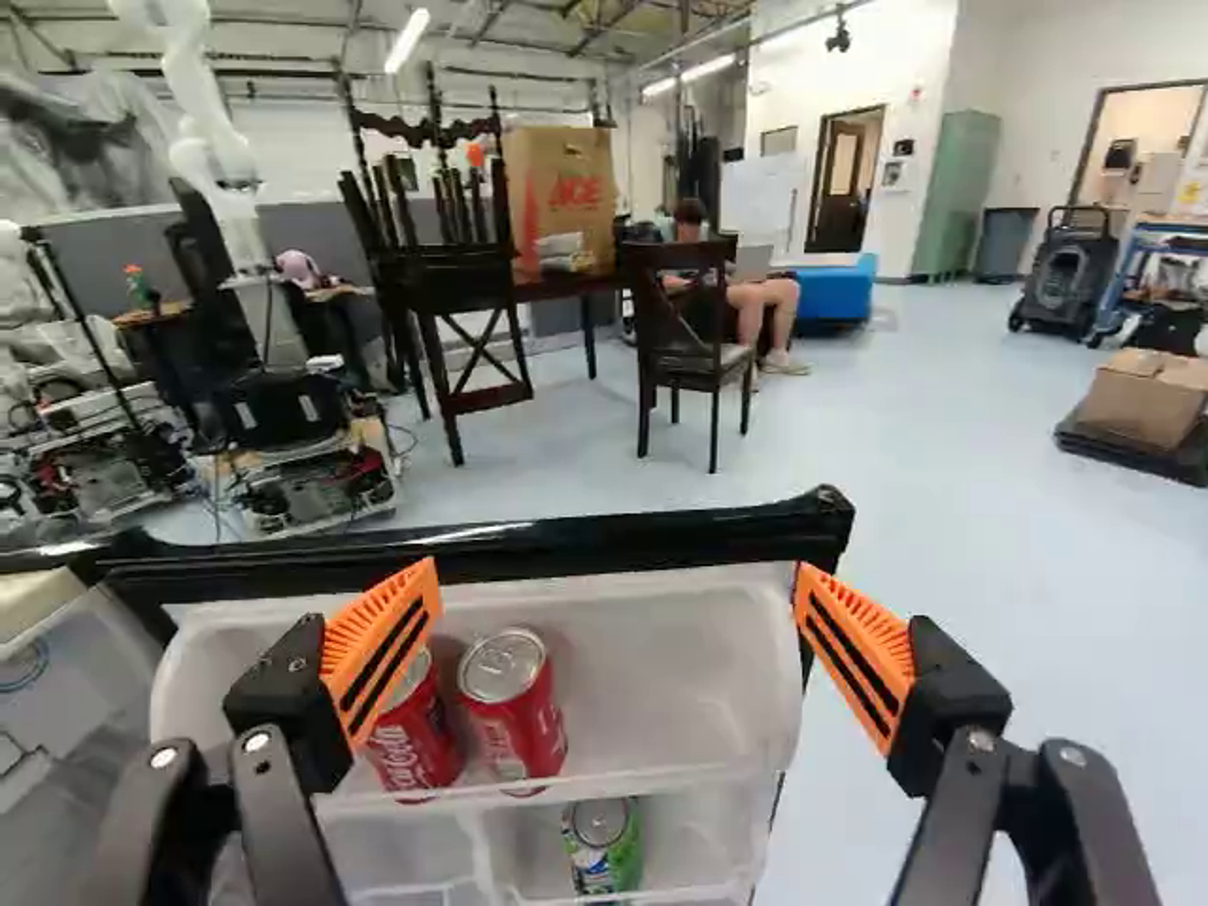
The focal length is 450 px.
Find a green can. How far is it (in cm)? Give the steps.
Location: (604, 855)
Endpoints: (568, 850), (638, 844)
Size in the image = sqrt((638 - 568)^2 + (850 - 844)^2) = 70 px
Real size: about 5.6 cm
Depth = focal length * real size / size in the image = 450 * 5.6 / 70 = 36.0 cm
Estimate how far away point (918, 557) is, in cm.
141.2
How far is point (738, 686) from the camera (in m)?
0.30
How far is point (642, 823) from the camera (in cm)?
40.7
